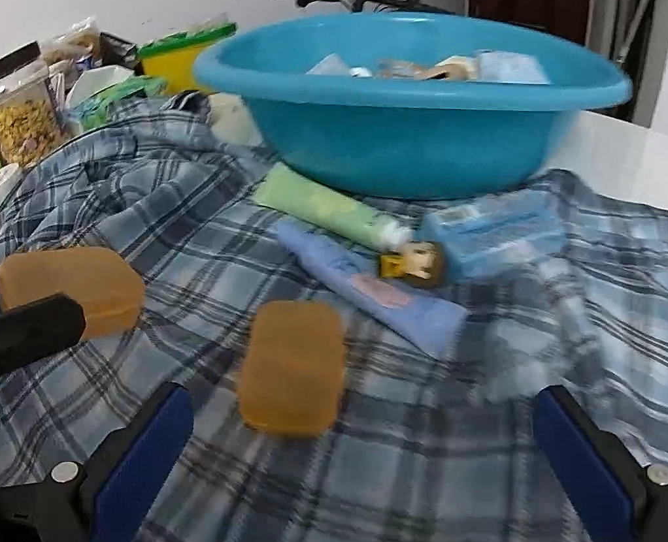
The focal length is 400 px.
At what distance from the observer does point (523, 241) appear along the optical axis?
7.85 inches

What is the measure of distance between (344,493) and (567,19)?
14.159ft

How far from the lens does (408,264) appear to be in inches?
7.87

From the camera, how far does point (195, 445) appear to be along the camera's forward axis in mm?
153

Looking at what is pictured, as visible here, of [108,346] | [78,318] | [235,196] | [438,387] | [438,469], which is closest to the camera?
[78,318]

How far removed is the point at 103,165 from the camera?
1.052 ft

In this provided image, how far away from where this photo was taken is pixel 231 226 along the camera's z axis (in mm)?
267

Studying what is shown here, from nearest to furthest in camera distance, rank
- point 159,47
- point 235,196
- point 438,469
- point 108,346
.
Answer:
point 438,469 < point 108,346 < point 235,196 < point 159,47

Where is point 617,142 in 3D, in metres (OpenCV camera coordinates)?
(0.304, -0.140, 0.338)

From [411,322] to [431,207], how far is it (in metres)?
0.10

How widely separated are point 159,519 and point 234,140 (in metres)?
0.34

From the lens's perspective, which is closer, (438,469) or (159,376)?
(438,469)

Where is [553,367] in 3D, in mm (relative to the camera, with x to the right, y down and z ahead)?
(90, 40, 144)

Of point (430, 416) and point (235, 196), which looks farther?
point (235, 196)

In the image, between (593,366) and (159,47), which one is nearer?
(593,366)

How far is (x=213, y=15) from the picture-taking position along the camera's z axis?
0.87 meters

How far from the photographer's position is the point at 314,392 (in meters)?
0.15

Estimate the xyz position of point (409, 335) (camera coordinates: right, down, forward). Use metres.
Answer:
(0.035, 0.030, 0.184)

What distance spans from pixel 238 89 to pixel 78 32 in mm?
597

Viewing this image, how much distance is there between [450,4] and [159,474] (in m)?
3.68

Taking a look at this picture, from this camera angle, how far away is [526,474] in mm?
120

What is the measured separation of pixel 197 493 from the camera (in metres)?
0.14

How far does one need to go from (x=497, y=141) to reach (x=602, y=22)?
11.269 feet
